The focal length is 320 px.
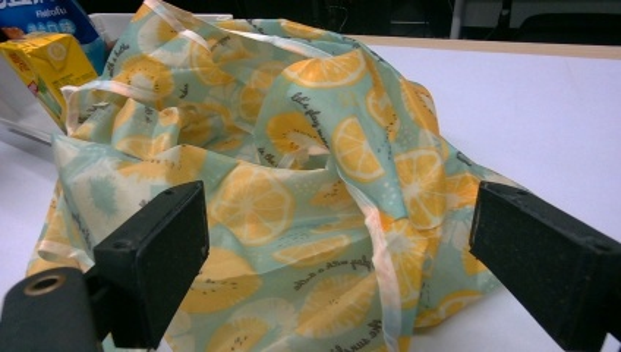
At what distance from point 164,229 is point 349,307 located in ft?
0.249

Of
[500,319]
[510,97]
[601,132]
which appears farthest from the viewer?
[510,97]

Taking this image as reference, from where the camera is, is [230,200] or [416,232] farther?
[230,200]

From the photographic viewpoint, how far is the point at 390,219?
117 millimetres

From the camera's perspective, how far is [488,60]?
36.4cm

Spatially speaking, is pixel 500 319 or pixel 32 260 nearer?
pixel 500 319

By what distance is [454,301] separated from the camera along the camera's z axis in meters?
0.144

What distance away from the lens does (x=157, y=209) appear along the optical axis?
0.078m

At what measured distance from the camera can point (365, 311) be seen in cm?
11.6

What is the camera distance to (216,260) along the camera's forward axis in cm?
13.6

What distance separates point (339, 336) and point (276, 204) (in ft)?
0.204

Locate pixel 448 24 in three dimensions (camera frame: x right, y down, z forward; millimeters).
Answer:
(780, -849, 1774)

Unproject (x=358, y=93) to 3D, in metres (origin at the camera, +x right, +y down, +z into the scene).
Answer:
(0.024, -0.040, 0.155)

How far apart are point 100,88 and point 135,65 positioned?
0.098 feet

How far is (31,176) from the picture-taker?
1.052 ft

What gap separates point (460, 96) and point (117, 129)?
0.303m

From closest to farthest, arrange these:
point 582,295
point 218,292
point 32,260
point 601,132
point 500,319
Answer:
point 582,295 < point 218,292 < point 500,319 < point 32,260 < point 601,132

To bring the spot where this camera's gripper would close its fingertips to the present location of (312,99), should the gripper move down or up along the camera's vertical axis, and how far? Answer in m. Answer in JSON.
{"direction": "up", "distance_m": 0.042}

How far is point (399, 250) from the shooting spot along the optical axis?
11.1 cm

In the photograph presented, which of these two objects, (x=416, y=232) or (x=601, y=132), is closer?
(x=416, y=232)

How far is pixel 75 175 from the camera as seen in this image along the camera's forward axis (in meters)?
0.146

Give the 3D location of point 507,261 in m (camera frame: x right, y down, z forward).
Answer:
(0.052, 0.023, 0.083)

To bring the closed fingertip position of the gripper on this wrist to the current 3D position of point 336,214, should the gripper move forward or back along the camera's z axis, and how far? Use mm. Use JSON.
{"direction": "forward", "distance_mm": 43}

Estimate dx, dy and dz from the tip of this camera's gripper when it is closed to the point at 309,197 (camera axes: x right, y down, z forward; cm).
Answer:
(-0.9, 0.4, 3.8)

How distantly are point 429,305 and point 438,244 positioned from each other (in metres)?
0.027

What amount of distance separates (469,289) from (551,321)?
80mm

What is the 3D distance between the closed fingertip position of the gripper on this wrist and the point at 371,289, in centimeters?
3.8
